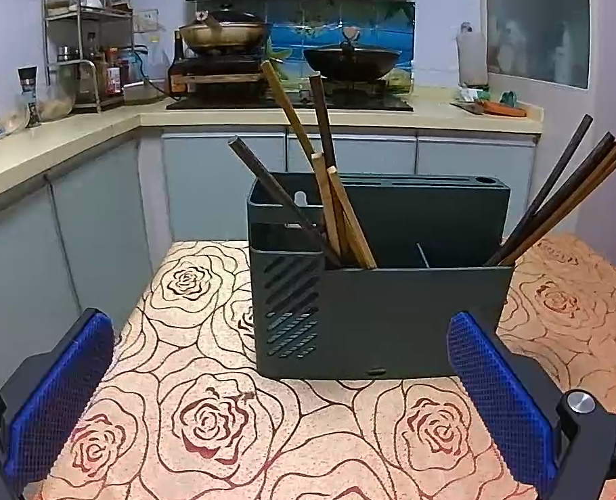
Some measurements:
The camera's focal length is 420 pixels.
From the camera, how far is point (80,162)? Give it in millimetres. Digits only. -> 831
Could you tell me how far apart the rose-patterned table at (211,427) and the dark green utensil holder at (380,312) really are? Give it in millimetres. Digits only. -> 159
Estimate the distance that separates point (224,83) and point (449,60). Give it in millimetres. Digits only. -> 904
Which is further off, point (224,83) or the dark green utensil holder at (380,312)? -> point (224,83)
